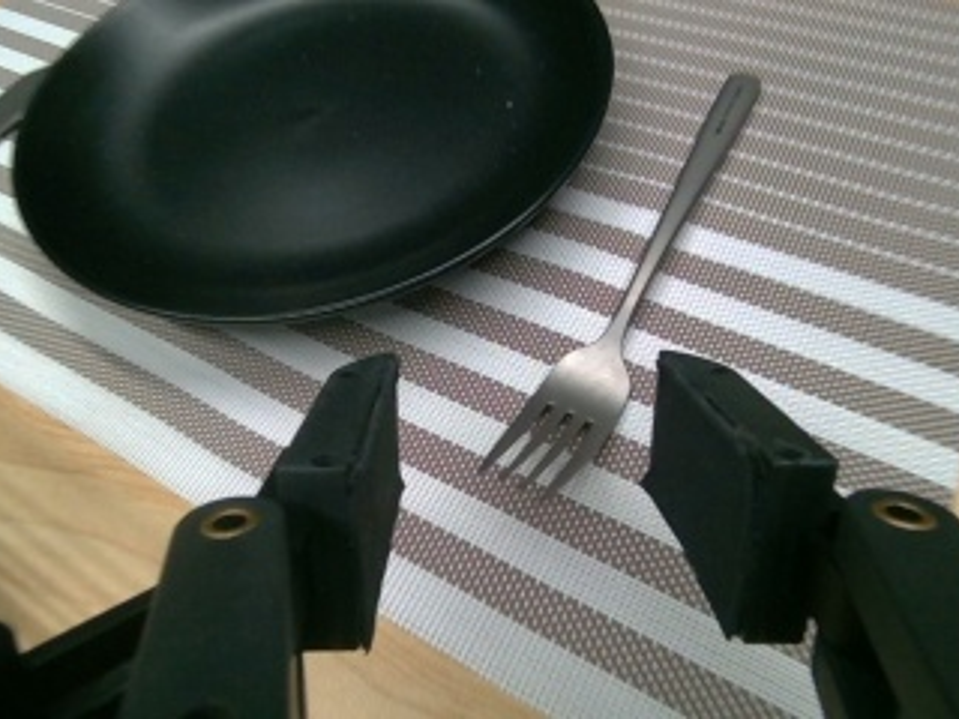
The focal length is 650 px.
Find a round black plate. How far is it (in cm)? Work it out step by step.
Pixel: (292, 142)
Opposite edges: (13, 160), (579, 160)
Size in pixels = 579 − 13 = 566 px
Physical size ≈ 19.1 cm
Distance = focal length × physical size / size in pixels = 650 × 19.1 / 566 = 21.9 cm
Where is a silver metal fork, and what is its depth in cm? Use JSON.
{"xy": [621, 322], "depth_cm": 19.3}
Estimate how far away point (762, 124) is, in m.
0.23
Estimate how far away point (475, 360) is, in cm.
19.4
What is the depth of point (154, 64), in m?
0.26
